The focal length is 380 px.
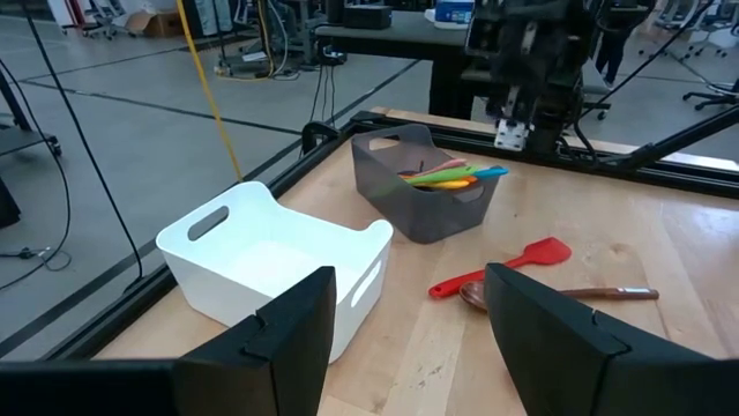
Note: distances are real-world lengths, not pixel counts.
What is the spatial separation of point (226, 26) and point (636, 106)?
477.6 centimetres

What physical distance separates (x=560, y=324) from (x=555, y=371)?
10mm

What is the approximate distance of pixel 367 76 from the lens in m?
4.200

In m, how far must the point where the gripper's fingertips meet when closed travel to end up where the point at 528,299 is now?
0.038

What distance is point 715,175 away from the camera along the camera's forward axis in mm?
618

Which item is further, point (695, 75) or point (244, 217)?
point (695, 75)

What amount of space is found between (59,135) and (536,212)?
345.6 cm

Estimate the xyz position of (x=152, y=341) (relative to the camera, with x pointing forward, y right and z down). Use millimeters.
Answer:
(342, -203, 120)

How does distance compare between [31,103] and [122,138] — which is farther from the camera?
[31,103]

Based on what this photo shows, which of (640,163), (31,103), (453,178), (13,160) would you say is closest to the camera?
(453,178)

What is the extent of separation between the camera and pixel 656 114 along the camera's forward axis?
334.8 centimetres

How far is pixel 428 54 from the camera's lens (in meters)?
1.001

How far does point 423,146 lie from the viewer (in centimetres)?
61.4

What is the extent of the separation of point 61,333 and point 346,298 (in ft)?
5.129

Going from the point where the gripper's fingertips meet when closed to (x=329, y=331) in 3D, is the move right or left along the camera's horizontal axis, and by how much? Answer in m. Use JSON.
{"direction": "left", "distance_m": 0.021}

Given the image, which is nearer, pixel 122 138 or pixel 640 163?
pixel 640 163

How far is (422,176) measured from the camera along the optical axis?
18.26 inches

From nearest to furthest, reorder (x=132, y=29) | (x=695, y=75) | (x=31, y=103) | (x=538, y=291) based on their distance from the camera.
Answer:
(x=538, y=291) → (x=31, y=103) → (x=695, y=75) → (x=132, y=29)

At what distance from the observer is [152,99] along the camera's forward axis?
3583 mm

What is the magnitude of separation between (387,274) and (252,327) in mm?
365

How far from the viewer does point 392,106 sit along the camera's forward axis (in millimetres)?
3386

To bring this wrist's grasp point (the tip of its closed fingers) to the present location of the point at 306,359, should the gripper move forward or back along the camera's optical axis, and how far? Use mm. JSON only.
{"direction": "back", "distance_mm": 33}

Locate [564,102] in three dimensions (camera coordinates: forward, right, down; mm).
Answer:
(611, 315, -180)

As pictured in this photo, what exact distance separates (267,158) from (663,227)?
8.065 feet

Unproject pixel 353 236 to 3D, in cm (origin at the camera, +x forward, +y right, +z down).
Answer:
(39.5, -2.0, 2.6)

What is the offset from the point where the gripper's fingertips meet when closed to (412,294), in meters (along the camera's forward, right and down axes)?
(0.293, 0.033, 0.069)

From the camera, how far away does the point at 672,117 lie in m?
3.324
